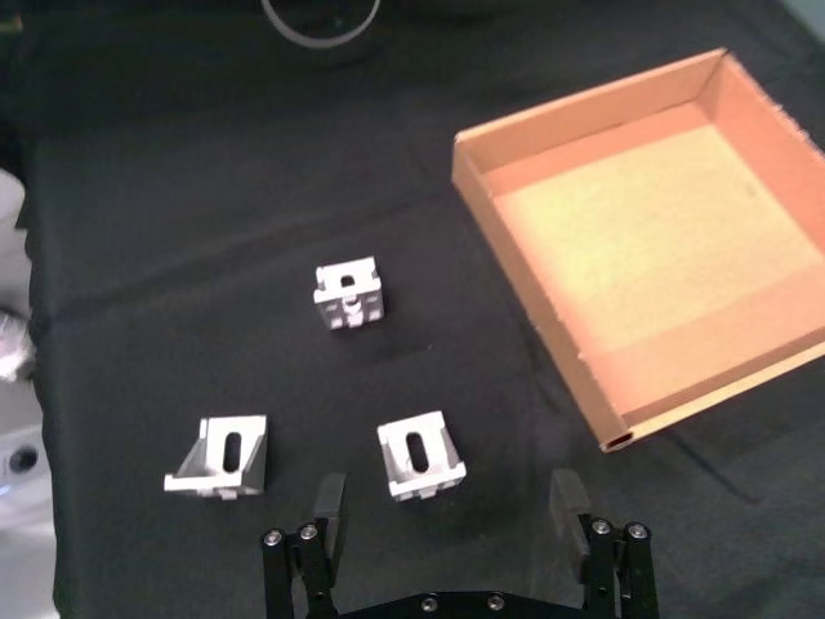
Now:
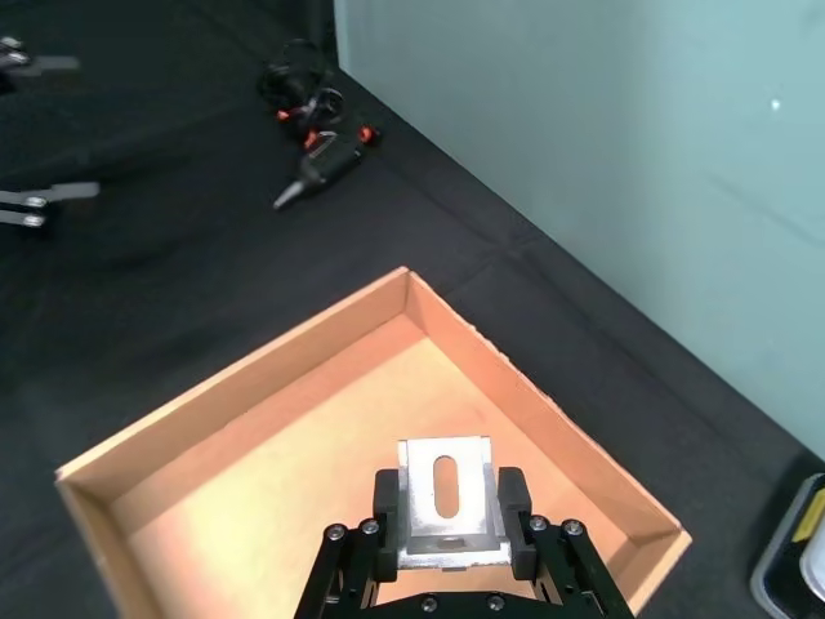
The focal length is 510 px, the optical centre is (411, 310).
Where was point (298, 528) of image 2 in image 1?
[598, 230]
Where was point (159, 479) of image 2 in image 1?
[497, 175]
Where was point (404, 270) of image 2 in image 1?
[722, 51]
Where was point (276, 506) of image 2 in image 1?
[582, 212]
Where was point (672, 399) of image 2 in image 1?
out of view
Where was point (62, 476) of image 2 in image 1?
[459, 140]
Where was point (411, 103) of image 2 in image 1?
out of view
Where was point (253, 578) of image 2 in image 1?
[564, 251]
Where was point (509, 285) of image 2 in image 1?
[796, 97]
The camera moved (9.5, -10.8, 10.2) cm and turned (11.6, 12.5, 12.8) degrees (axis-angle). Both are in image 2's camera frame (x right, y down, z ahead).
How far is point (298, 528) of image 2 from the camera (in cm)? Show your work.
In image 1: (598, 230)
Lens distortion: small
Without the rotation = (598, 230) rotated by (-11.6, -12.5, -12.8) degrees = (468, 310)
Parallax in y = 310 - 528 = -218 px
Pixels from centre = 310 - 310 = 0 px
Depth = (focal length * move down - pixels from centre * move ahead) / parallax = (510 * (-10.8) - 0 * 10.2) / (-218) = (-5508 - 0) / (-218) = -5508 / (-218) = 25.3 cm
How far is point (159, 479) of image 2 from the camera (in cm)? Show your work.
In image 1: (497, 175)
Lens distortion: small
Without the rotation = (497, 175) rotated by (-11.6, -12.5, -12.8) degrees = (365, 279)
Parallax in x = 365 - 159 = 206 px
Pixels from centre = 365 - 411 = -46 px
Depth = (focal length * move right - pixels from centre * move ahead) / parallax = (510 * 9.5 - (-46) * 10.2) / 206 = (4845 - (-469.2)) / 206 = 5314.2 / 206 = 25.8 cm
